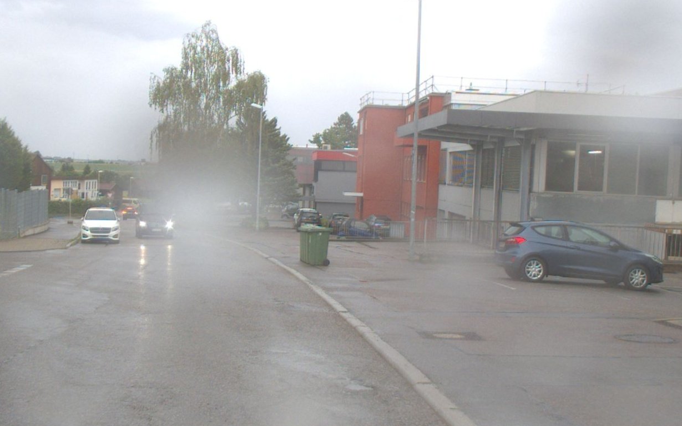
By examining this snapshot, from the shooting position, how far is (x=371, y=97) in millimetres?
70533

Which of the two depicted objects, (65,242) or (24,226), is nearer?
(65,242)

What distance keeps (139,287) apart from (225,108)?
51.6m

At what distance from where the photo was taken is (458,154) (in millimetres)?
52027

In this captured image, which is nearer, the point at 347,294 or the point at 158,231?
the point at 347,294

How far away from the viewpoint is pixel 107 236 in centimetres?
4091

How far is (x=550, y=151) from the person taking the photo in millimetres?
36206

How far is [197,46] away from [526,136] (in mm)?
35904

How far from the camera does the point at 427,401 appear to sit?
24.8 feet

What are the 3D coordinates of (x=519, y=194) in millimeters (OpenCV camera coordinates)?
(7480, -733, 38087)

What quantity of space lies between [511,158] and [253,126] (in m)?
30.9

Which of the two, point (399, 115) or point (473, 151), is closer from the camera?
point (473, 151)

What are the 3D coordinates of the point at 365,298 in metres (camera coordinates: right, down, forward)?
(0.45, 1.47, 16.22)

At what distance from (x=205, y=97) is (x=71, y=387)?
192 ft

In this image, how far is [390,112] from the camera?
70582 mm

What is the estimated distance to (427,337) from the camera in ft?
36.4

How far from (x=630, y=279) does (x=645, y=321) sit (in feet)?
28.0

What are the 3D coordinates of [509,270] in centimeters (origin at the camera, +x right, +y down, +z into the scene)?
(427, 140, 2293)

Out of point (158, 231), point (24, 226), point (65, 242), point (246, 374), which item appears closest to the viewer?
point (246, 374)

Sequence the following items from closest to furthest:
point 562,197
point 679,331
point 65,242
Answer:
point 679,331 < point 562,197 < point 65,242

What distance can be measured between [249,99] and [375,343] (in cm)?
5401

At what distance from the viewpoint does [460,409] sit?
720cm

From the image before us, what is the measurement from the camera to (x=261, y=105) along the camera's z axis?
64245 mm
